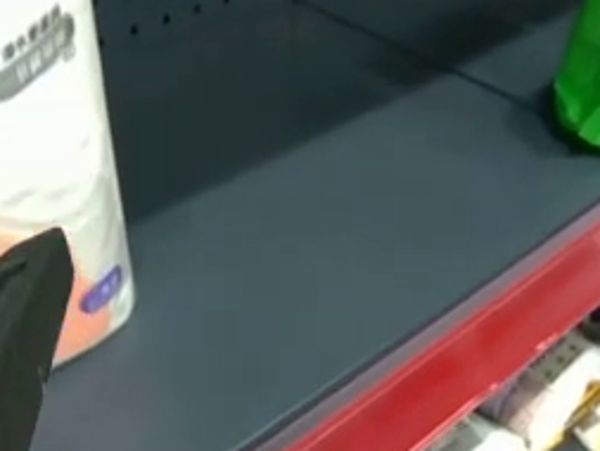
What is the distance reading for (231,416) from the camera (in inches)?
11.16

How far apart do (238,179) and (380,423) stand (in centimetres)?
15.8

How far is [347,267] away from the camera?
1.141ft

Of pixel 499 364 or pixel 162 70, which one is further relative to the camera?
pixel 162 70

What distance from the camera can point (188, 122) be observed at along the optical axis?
45.3 centimetres

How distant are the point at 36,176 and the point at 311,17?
0.345 meters

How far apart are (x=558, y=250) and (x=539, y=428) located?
1.401 ft

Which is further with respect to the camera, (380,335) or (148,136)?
(148,136)

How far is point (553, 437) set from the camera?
736mm

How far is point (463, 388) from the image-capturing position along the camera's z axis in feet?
1.090

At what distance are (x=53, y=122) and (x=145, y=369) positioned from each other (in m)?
0.105

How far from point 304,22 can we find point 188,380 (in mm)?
332

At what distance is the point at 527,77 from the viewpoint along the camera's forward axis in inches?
19.02

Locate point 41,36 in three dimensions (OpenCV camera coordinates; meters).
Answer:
(-0.076, -0.055, 0.237)

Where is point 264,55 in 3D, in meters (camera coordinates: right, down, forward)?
(-0.023, -0.109, 0.520)

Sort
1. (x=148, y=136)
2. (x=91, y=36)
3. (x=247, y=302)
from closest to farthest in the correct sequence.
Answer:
(x=91, y=36) < (x=247, y=302) < (x=148, y=136)

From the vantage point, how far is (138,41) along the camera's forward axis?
52.8 cm

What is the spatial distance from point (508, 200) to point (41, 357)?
0.306 metres

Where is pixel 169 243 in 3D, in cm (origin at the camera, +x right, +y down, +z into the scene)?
(-6.1, 0.9, 36.7)

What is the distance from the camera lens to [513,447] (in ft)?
2.365

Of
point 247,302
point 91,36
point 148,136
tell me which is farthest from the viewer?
point 148,136

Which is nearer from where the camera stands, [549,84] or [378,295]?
[378,295]

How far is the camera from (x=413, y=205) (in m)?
0.382
